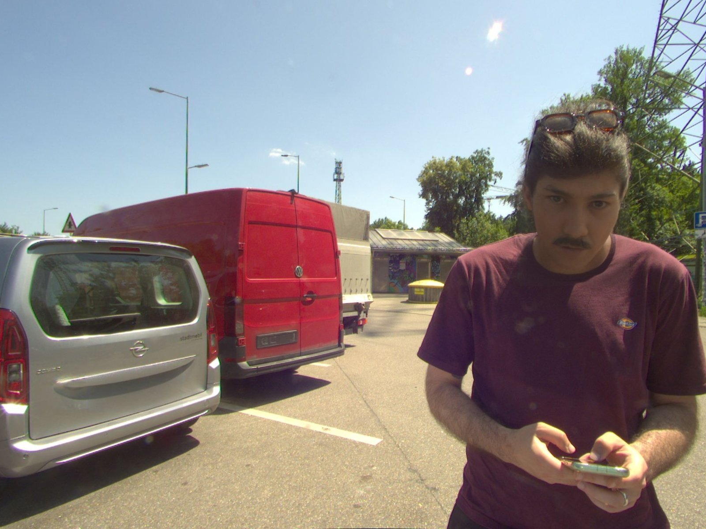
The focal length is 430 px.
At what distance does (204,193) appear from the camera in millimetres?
5468

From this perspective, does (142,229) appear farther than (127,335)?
Yes

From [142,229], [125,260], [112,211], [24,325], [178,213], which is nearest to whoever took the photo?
[24,325]

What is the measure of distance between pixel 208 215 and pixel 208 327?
179 cm

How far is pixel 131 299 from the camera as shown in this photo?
132 inches

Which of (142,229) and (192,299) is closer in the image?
(192,299)

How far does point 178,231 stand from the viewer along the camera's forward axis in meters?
5.68

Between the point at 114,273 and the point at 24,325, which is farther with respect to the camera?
the point at 114,273

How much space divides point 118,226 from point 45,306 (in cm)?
423

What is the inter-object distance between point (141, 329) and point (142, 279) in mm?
826

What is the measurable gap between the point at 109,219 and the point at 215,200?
2.83m

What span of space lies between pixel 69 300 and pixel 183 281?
0.84m

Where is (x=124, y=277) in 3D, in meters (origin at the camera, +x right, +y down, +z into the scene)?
(-1.81, 0.10, 3.34)

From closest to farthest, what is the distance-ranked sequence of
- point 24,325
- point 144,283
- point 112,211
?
1. point 24,325
2. point 144,283
3. point 112,211

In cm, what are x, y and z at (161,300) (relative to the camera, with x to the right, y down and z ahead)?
(-201, 35, 437)

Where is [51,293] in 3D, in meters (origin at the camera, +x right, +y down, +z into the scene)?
(-2.16, 0.20, 3.05)

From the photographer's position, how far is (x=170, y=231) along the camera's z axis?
228 inches

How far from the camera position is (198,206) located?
5485 mm

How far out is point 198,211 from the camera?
5459 mm

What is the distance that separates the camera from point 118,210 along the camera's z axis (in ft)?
22.4

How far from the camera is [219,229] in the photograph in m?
5.15

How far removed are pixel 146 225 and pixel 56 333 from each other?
11.6 ft

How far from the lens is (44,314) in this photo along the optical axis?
288 centimetres
